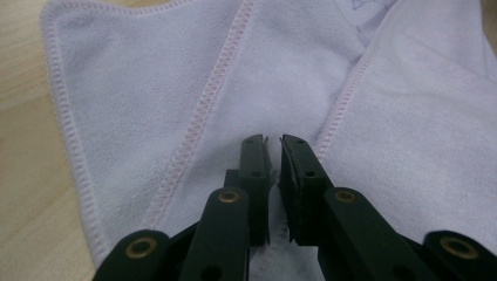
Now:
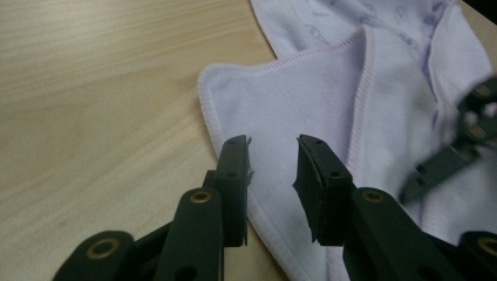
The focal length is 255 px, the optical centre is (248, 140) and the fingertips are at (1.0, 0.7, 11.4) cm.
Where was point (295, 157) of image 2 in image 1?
[280, 158]
